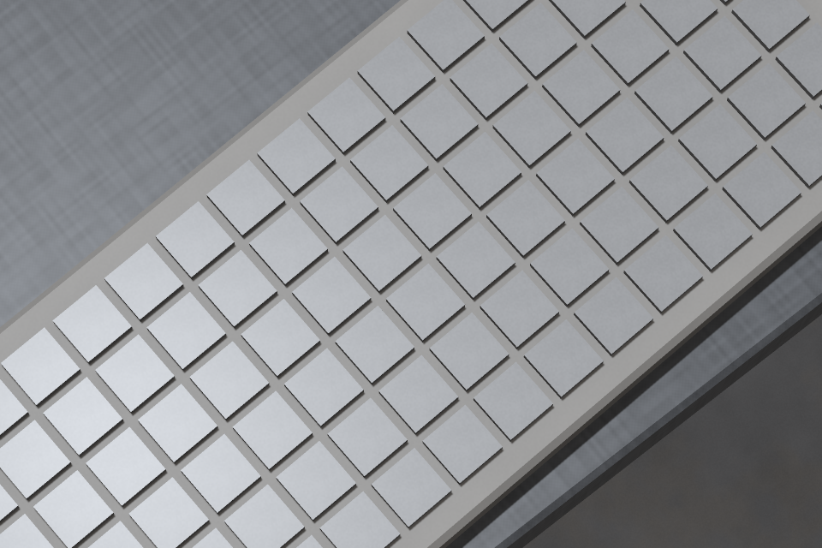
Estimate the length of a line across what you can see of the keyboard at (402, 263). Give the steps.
Actual size ≈ 13.1 cm
Opposite edges: (272, 104), (557, 452)
Apparent size = sqrt((557 - 272)^2 + (452 - 104)^2) = 450 px
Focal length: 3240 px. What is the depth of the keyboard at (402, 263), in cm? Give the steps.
Distance = focal length * actual size / apparent size = 3240 * 13.1 / 450 = 94.3 cm
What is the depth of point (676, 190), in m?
0.932
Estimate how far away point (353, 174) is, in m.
0.936
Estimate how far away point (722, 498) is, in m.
1.553
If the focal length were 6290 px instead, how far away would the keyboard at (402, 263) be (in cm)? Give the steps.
Distance = focal length * actual size / apparent size = 6290 * 13.1 / 450 = 183.1 cm
